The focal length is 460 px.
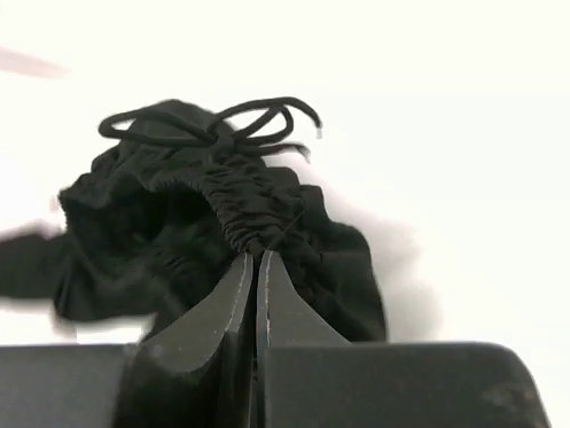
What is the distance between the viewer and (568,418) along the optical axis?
0.300m

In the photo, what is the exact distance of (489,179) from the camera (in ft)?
1.110

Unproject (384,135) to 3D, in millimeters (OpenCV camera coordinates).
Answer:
(84, -66, 382)

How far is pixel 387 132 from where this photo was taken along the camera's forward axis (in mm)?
381

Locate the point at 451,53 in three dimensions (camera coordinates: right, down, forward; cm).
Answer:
(13.3, -12.8, 36.0)

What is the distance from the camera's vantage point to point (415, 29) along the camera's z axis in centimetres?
37.6

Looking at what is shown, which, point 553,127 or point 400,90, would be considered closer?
point 553,127

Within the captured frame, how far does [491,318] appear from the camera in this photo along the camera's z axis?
33.4 cm

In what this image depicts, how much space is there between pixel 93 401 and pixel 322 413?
0.62 inches

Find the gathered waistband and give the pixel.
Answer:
[251,205]

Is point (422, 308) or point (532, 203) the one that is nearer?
point (532, 203)

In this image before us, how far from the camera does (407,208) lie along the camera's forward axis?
37.8 cm

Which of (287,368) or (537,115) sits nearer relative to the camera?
(287,368)

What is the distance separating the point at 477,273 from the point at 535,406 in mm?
336

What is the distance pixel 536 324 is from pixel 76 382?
0.344 m

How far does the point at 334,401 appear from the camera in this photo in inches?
1.23

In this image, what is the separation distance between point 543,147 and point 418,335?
170mm

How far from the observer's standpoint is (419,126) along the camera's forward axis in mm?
373
